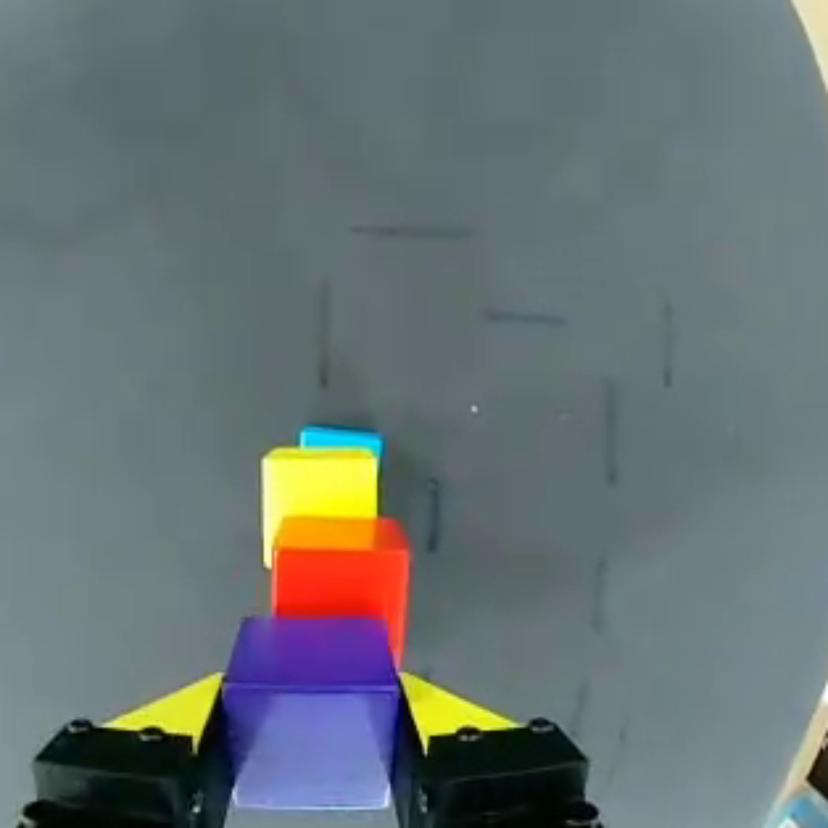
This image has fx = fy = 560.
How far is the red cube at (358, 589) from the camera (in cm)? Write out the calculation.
Real span ≈ 2.9 cm
Edges: (273, 584), (408, 593)
Span in pixels = √((408 − 273)² + (593 − 584)²) = 135 px
Depth = focal length × real span ÷ span in pixels = 560 × 2.9 ÷ 135 = 12.0 cm
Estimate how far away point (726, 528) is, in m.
0.23
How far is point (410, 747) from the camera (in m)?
0.09
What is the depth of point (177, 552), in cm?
24.0
